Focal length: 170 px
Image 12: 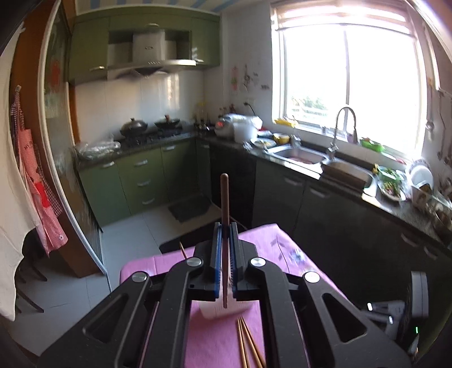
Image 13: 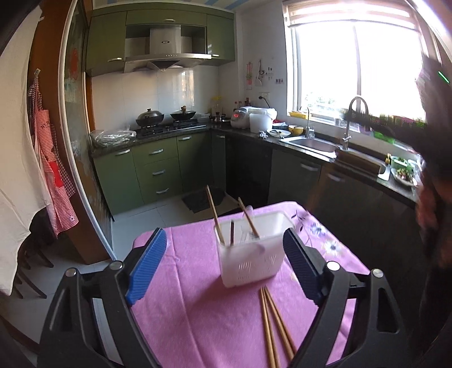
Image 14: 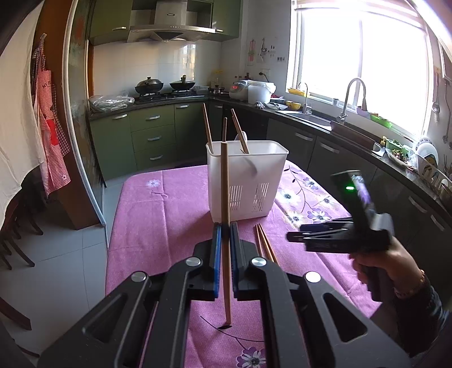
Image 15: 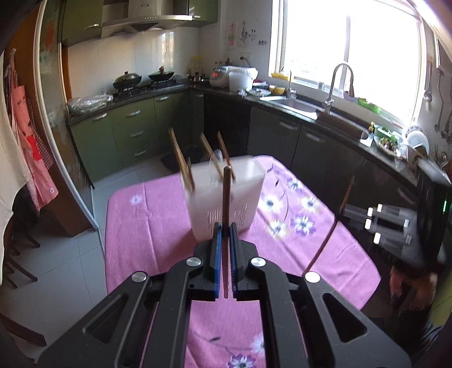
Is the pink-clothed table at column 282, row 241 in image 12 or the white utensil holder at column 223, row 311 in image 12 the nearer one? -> The white utensil holder.
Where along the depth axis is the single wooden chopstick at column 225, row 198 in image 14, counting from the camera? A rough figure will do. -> 12 centimeters.
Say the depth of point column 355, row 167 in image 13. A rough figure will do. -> 75 centimeters.
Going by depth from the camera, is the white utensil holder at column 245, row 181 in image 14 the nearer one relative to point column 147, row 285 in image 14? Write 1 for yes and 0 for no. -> 0
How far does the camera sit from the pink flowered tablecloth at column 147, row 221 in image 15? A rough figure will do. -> 40 centimeters.
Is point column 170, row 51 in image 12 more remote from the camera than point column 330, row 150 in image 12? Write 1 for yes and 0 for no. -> 1
